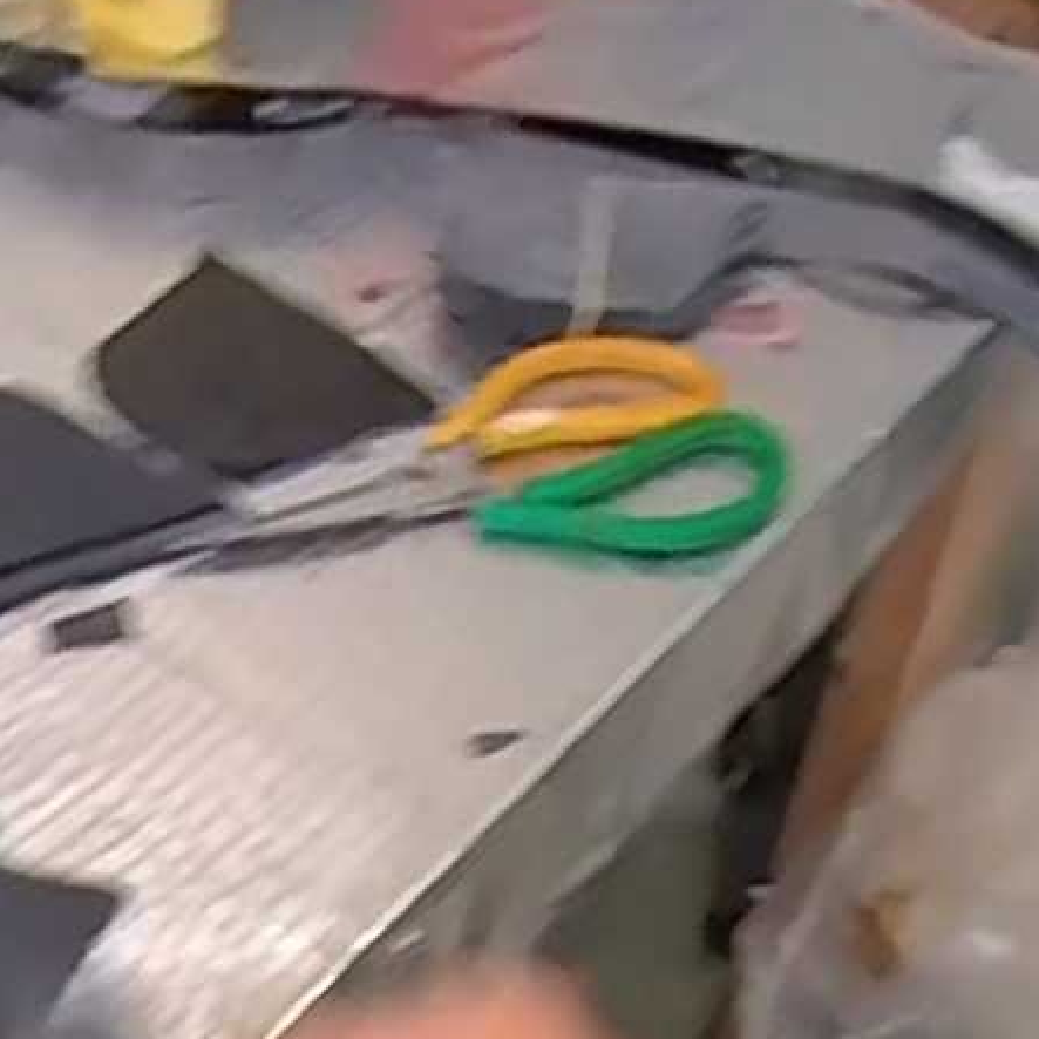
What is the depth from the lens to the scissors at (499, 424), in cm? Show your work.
Opposite edges: (188, 536), (741, 545)
Physical span across the view ≈ 17.2 cm
Apparent span = √((741 - 188)² + (545 - 536)²) = 553 px
Focal length ≈ 1800 px
Depth = focal length · physical span / apparent span = 1800 · 17.2 / 553 = 56.0 cm
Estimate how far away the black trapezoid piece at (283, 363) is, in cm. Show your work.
Opposite edges: (179, 280), (424, 422)
Physical span across the view ≈ 9.5 cm
Apparent span = √((424 - 179)² + (422 - 280)²) = 283 px
Depth = focal length · physical span / apparent span = 1800 · 9.5 / 283 = 60.4 cm
